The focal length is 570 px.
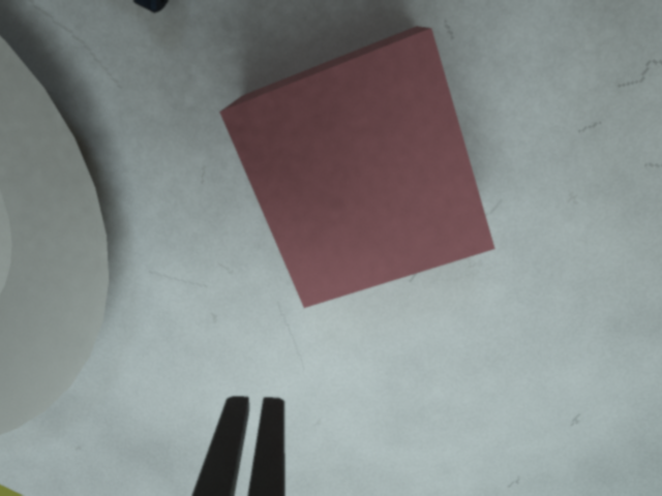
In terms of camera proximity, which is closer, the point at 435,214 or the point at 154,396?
the point at 435,214

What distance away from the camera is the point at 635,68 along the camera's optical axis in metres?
0.141

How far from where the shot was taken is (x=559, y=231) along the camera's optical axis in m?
0.157

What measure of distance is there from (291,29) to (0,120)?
76 millimetres

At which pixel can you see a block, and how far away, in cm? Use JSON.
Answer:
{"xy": [361, 167], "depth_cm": 12.4}

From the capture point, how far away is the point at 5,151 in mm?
143

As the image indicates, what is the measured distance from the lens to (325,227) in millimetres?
130

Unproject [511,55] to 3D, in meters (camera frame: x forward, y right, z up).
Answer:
(0.141, 0.044, 0.047)

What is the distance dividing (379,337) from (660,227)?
8.2cm

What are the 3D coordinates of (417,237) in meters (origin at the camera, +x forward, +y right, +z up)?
(0.130, 0.020, 0.002)

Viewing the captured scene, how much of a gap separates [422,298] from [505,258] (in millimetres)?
25

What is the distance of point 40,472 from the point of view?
0.646 feet

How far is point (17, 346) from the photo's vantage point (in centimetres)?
16.5

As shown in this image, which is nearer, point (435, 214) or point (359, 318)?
point (435, 214)

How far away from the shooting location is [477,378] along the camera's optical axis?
176mm

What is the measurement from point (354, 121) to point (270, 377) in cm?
9.2

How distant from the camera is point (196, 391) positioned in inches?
7.14
